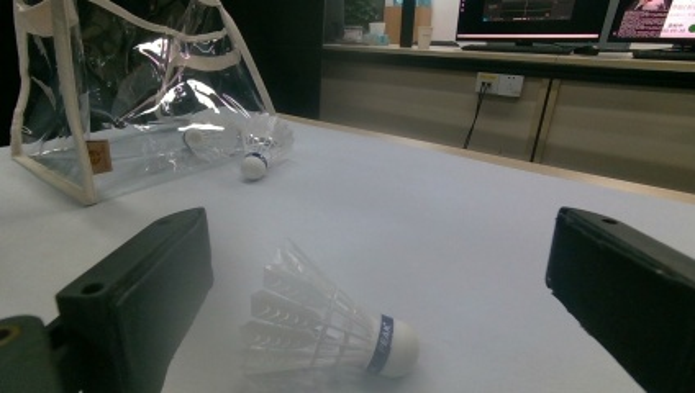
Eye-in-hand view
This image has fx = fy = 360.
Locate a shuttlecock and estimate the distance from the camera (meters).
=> [328, 333], 0.166 meters
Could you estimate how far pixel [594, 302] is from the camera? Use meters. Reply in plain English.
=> The depth is 0.075 meters.
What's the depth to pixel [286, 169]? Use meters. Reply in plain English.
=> Approximately 0.414 meters.
